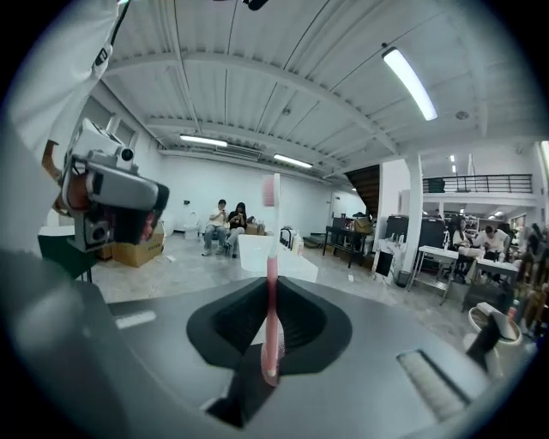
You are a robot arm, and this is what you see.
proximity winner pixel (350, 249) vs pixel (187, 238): pixel (350, 249)
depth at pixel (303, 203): 512 centimetres
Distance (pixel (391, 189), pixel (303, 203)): 311 centimetres
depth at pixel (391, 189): 287 centimetres
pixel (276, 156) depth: 332 centimetres
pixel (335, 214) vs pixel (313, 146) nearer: pixel (313, 146)
